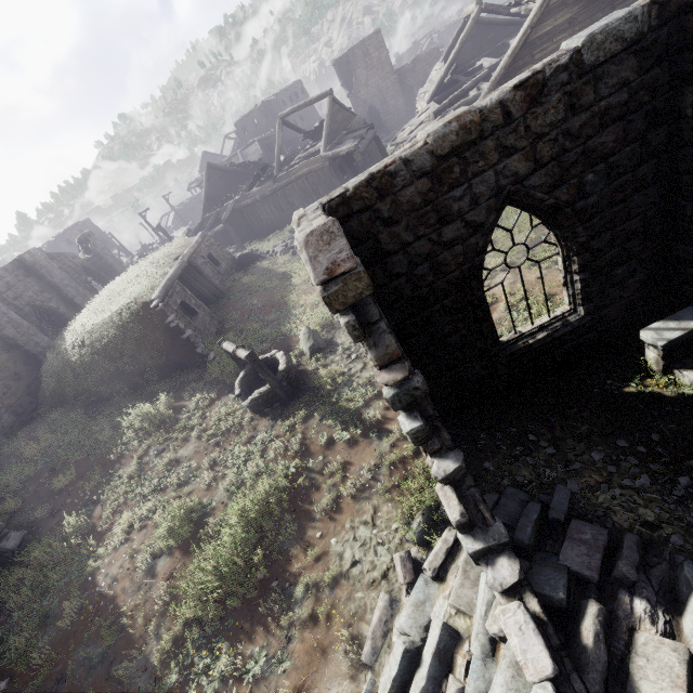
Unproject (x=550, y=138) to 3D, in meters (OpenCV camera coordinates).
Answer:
(2.93, -2.99, 4.97)

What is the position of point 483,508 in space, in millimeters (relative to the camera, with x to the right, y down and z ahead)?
(1757, 2077, 4445)

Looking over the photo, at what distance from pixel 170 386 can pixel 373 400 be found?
8.07 meters

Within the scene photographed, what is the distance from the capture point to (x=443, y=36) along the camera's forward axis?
70625 millimetres

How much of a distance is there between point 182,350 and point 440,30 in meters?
91.7

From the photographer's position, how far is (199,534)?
754cm

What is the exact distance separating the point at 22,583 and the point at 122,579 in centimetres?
323

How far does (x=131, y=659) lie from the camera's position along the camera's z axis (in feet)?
20.0

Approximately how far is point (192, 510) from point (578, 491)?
7885 millimetres

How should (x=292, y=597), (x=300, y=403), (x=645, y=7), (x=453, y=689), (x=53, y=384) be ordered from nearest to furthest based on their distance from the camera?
(x=453, y=689), (x=645, y=7), (x=292, y=597), (x=300, y=403), (x=53, y=384)

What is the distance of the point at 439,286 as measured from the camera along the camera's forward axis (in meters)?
6.00

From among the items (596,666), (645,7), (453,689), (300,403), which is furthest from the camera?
(300,403)

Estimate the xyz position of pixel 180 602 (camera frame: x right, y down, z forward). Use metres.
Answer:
(-3.16, 4.88, 6.60)

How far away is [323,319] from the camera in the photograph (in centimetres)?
1303

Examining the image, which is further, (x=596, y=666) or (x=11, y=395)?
(x=11, y=395)

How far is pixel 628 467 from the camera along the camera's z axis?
218 inches

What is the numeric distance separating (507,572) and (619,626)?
1220 mm

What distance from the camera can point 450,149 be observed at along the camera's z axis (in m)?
4.81

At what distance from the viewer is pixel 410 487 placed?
6391 millimetres

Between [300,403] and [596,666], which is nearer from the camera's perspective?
[596,666]

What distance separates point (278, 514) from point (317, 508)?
0.86 m

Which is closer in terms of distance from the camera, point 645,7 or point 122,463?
point 645,7

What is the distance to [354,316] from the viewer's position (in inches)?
158
